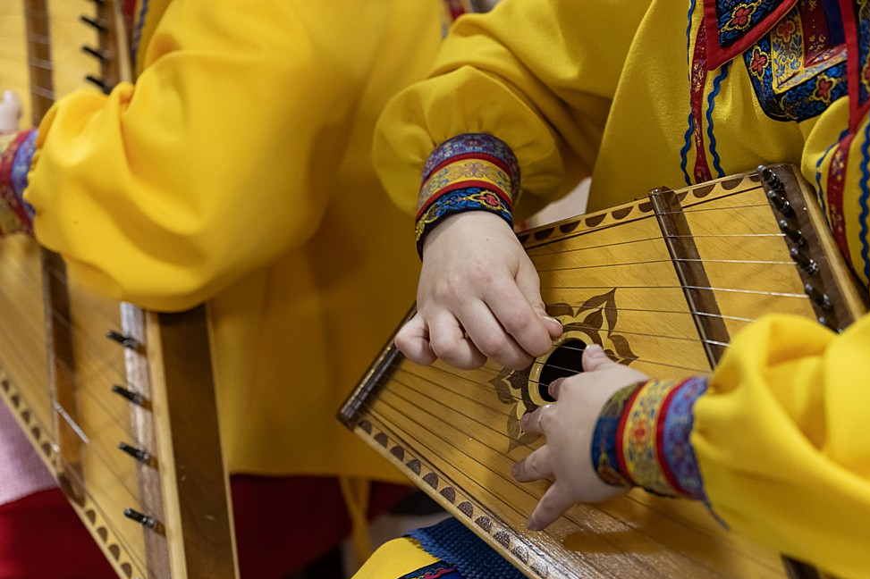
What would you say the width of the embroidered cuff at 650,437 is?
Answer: Approximately 6.5 centimeters.
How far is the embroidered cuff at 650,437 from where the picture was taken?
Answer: I'd say 72.2 centimeters.
